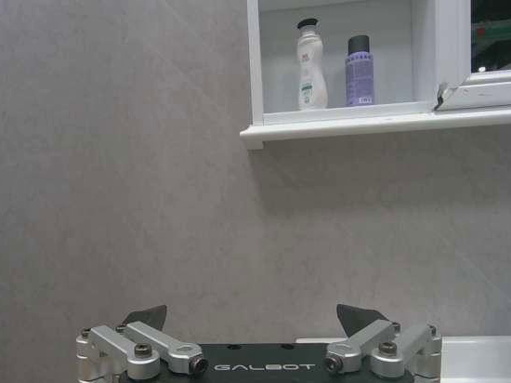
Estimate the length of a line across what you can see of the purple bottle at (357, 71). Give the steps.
Real size ≈ 4.2 cm
Opposite edges: (346, 71), (373, 71)
Apparent size = 373 - 346 = 27 px
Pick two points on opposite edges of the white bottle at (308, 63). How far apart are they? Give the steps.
Real size ≈ 3.7 cm
Opposite edges: (299, 63), (322, 63)
Apparent size = 322 - 299 = 23 px
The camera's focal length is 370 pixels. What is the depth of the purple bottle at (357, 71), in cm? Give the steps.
Distance = focal length × real size / apparent size = 370 × 4.2 / 27 = 57.6 cm
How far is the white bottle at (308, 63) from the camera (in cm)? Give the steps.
Distance = focal length × real size / apparent size = 370 × 3.7 / 23 = 59.5 cm
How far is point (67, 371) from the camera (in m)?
0.77
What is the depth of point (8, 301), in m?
0.78
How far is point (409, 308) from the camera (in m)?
0.67
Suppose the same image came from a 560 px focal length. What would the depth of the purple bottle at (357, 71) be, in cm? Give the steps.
Distance = focal length × real size / apparent size = 560 × 4.2 / 27 = 87.1 cm
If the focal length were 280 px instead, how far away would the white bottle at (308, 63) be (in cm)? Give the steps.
Distance = focal length × real size / apparent size = 280 × 3.7 / 23 = 45.0 cm
